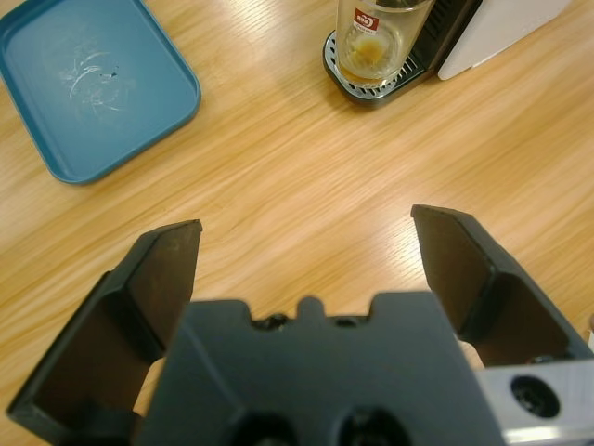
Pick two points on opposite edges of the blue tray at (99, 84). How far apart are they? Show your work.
Actual span ≈ 17.1 cm
Edges: (21, 115), (160, 27)
Span in pixels = √((160 - 21)² + (115 - 27)²) = 165 px
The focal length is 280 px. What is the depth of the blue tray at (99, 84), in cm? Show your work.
Depth = focal length · actual span / span in pixels = 280 · 17.1 / 165 = 29.0 cm
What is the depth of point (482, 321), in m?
0.081
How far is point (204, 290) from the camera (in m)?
0.260
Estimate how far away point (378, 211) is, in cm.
26.8
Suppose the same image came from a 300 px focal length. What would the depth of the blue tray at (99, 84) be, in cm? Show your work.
Depth = focal length · actual span / span in pixels = 300 · 17.1 / 165 = 31.1 cm
